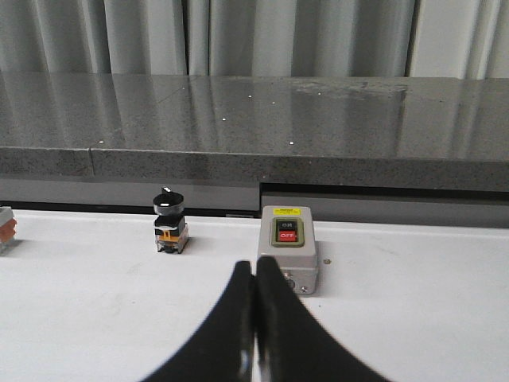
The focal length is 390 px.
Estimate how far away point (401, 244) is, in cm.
47.7
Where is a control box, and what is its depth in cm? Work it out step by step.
Location: (287, 232)
Endpoints: (258, 249), (316, 249)
Size in the image = 316 − 258 = 58 px
Real size ≈ 5.6 cm
Depth = focal length × real size / size in the image = 390 × 5.6 / 58 = 37.7 cm
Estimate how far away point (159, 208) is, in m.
0.436
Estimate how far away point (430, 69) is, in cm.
101.1
